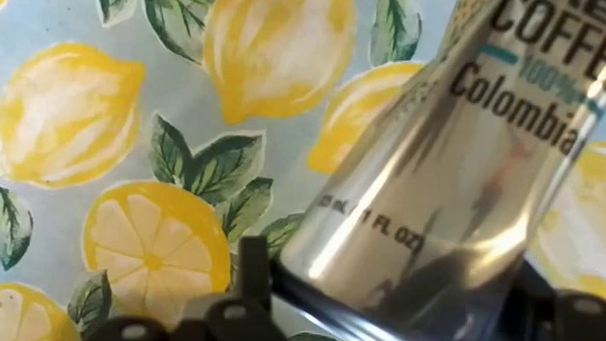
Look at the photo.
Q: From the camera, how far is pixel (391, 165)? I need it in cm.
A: 14.4
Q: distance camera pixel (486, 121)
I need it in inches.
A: 5.5
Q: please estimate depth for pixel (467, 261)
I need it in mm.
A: 138
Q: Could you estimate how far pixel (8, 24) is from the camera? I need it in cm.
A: 31.0
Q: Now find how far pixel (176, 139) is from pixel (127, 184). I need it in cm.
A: 3.4
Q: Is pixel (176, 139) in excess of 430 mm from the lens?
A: No.
